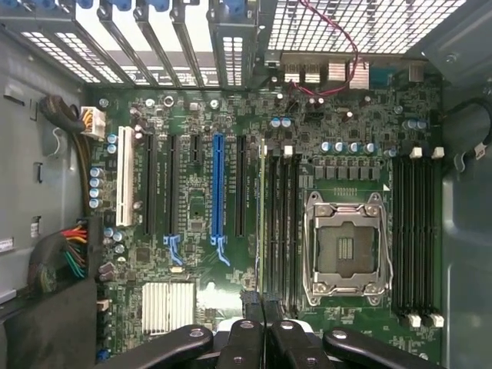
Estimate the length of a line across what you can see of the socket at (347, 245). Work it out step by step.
Actual size ≈ 8.5 cm
Edges: (347, 203), (347, 296)
Apparent size = 296 − 203 = 93 px
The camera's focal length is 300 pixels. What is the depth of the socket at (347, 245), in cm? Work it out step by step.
Distance from the camera = focal length × actual size ÷ apparent size = 300 × 8.5 ÷ 93 = 27.4 cm
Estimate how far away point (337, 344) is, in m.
0.088
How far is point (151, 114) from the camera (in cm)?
28.0
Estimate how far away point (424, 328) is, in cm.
28.1
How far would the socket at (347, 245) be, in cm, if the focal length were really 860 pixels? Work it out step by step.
Distance from the camera = focal length × actual size ÷ apparent size = 860 × 8.5 ÷ 93 = 78.6 cm
